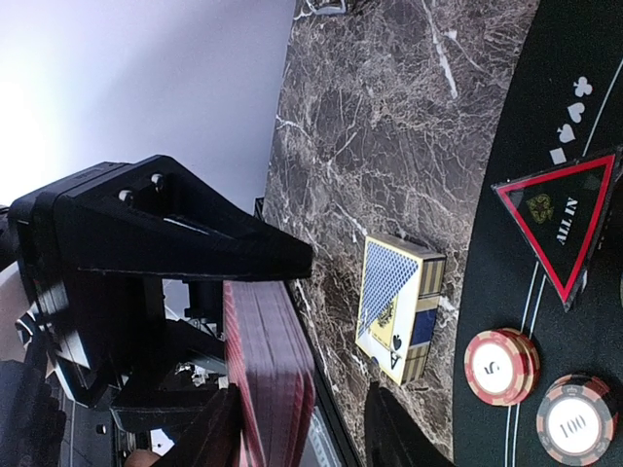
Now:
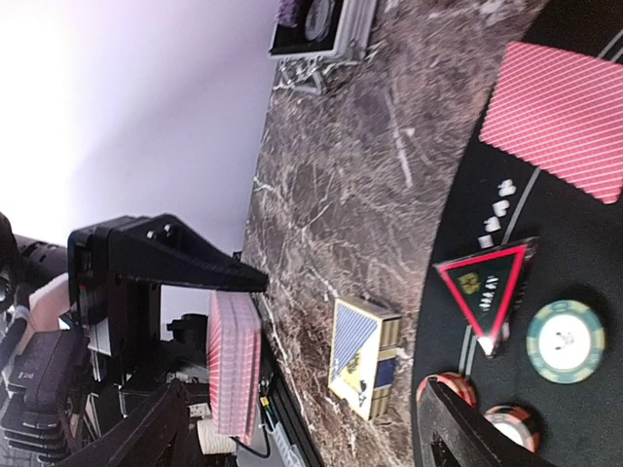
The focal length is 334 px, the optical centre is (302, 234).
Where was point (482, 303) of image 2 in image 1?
[558, 233]
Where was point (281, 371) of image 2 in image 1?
[304, 324]
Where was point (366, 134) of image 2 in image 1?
[399, 46]
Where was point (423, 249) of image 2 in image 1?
[475, 171]
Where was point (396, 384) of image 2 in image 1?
[437, 342]
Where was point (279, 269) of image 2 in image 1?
[303, 211]
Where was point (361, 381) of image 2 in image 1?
[395, 337]
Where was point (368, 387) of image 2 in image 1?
[403, 344]
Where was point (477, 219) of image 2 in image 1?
[545, 128]
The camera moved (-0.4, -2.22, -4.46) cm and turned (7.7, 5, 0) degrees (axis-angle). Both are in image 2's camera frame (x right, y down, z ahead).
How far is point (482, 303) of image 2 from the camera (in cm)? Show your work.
In image 1: (558, 233)
Lens distortion: too large to triangulate
Depth by eye ≈ 16.0 cm
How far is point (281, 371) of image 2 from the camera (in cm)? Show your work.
In image 1: (304, 324)
Lens distortion: too large to triangulate
Depth by eye ≈ 45.3 cm
